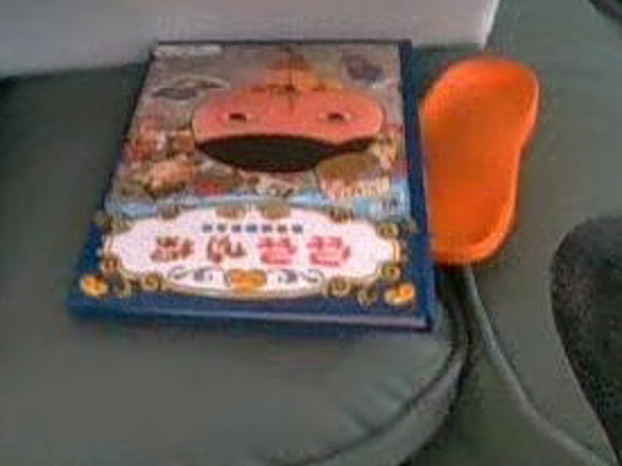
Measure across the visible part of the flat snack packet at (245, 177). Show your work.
Actual size ≈ 13.4 cm
Endpoints: (113, 171), (420, 187)
Size in pixels = √((420 - 113)² + (187 - 171)²) = 307 px
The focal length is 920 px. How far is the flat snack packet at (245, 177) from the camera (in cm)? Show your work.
Depth = focal length × actual size / size in pixels = 920 × 13.4 / 307 = 40.2 cm
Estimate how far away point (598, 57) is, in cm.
52.3
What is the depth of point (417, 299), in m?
0.34
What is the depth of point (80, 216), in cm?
40.3
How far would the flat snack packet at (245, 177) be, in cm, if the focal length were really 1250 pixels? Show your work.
Depth = focal length × actual size / size in pixels = 1250 × 13.4 / 307 = 54.6 cm
